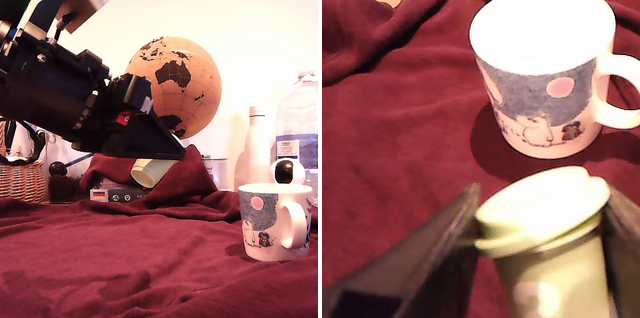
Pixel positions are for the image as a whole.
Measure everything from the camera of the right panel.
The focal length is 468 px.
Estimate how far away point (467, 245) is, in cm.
10.8
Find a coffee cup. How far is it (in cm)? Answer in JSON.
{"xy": [546, 80], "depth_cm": 24.3}
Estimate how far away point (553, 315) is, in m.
0.106
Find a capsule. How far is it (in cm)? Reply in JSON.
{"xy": [546, 236], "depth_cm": 10.2}
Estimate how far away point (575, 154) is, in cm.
29.7
